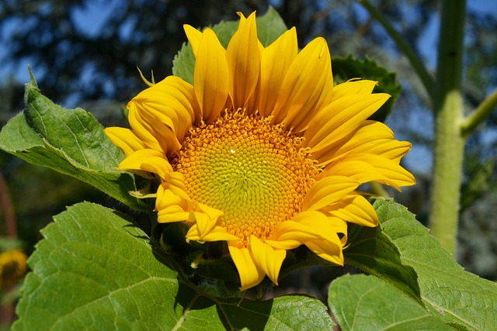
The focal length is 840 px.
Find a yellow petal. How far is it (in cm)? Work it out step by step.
Pixel: (244, 62)
Opposite edges: (240, 107), (252, 12)
Apparent size = sqrt((252 - 240)^2 + (107 - 12)^2) = 96 px
Physical size: about 5.1 cm
Distance = focal length * physical size / apparent size = 840 * 5.1 / 96 = 44.6 cm
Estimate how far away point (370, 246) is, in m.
0.422
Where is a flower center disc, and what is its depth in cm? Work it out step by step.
Pixel: (247, 172)
Opposite edges: (183, 143), (303, 198)
Apparent size = sqrt((303 - 183)^2 + (198 - 143)^2) = 132 px
Physical size: about 7.2 cm
Distance = focal length * physical size / apparent size = 840 * 7.2 / 132 = 45.8 cm
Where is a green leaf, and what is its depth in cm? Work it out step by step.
Pixel: (224, 36)
Opposite edges: (172, 66), (280, 18)
Apparent size = sqrt((280 - 172)^2 + (66 - 18)^2) = 118 px
Physical size: about 7.6 cm
Distance = focal length * physical size / apparent size = 840 * 7.6 / 118 = 54.1 cm
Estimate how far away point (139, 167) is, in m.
0.401
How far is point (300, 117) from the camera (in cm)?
47.1
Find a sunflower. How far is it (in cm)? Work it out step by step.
Pixel: (262, 148)
Opposite edges: (129, 111), (413, 183)
Apparent size = sqrt((413 - 129)^2 + (183 - 111)^2) = 293 px
Physical size: about 15.6 cm
Distance = focal length * physical size / apparent size = 840 * 15.6 / 293 = 44.7 cm
